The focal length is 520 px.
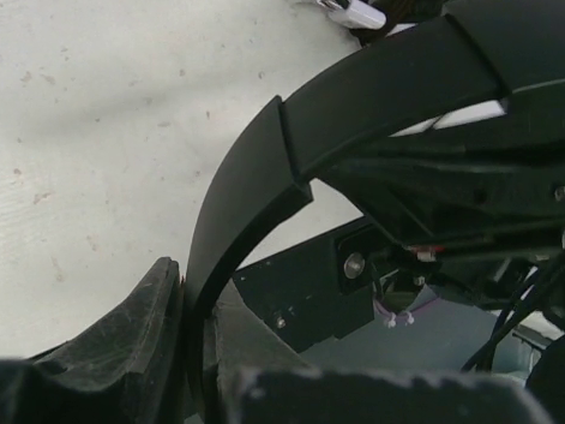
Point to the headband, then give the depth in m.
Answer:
(426, 71), 0.079 m

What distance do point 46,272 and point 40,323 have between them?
0.045 m

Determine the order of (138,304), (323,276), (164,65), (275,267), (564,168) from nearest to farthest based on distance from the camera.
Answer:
(138,304)
(564,168)
(164,65)
(275,267)
(323,276)

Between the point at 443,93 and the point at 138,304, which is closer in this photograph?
the point at 443,93

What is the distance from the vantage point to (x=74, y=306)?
41.5 centimetres

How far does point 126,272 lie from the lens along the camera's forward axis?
17.17 inches

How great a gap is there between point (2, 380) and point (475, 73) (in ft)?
0.230

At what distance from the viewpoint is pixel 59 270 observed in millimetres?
400

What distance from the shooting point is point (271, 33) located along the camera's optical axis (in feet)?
1.516

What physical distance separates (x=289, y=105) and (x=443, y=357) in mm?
739

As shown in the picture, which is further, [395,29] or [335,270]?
[335,270]

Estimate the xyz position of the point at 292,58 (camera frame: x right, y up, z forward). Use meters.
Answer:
(0.007, 0.141, 0.482)

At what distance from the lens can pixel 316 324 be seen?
0.589 metres

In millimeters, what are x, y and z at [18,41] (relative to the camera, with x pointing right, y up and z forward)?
(-184, 119, 340)

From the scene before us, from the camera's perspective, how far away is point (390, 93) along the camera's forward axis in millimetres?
80

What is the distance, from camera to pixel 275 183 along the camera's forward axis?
0.084 m

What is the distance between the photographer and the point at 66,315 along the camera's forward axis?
0.413 m

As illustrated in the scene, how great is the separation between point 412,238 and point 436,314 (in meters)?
0.451
